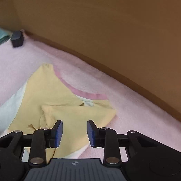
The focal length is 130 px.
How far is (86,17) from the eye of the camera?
0.241 metres

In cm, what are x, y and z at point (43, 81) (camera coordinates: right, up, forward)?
(-12.3, 2.4, 32.2)

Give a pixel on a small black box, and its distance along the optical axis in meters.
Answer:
(17, 38), 0.390 meters

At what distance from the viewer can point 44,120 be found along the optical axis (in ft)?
0.847

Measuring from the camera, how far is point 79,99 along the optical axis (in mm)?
280

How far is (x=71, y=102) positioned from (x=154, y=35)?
0.694 feet

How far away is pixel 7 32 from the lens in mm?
518

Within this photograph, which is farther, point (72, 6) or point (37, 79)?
point (37, 79)

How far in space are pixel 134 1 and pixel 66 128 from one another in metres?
0.260

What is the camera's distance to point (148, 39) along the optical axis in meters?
0.193

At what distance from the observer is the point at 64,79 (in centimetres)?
33.8

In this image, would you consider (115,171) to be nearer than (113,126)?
Yes

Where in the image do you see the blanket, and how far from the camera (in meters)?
(123, 101), 0.311 meters

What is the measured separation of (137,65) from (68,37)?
202mm

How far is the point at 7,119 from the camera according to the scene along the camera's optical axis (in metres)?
0.254

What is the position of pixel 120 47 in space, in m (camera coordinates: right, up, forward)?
(0.063, 0.088, 0.251)

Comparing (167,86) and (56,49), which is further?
(56,49)

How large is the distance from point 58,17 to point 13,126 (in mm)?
285

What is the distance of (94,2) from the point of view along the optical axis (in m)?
0.199
